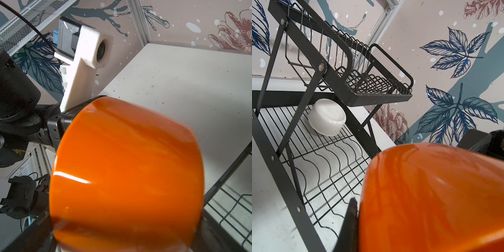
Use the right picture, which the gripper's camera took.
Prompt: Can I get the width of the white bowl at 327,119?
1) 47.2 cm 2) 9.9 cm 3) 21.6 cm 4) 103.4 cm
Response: 2) 9.9 cm

